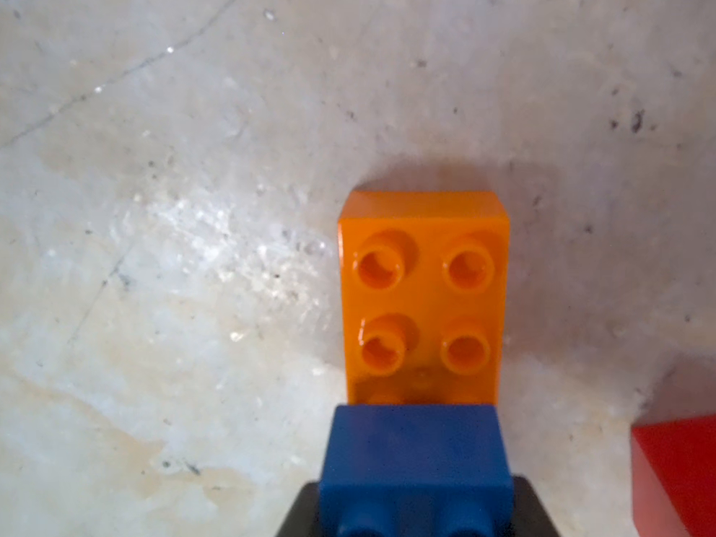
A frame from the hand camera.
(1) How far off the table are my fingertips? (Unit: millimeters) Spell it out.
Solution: Thirty-one millimetres
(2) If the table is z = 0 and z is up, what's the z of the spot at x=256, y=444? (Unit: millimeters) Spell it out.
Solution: Zero millimetres
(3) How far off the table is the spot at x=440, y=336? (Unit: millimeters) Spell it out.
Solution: Twenty millimetres
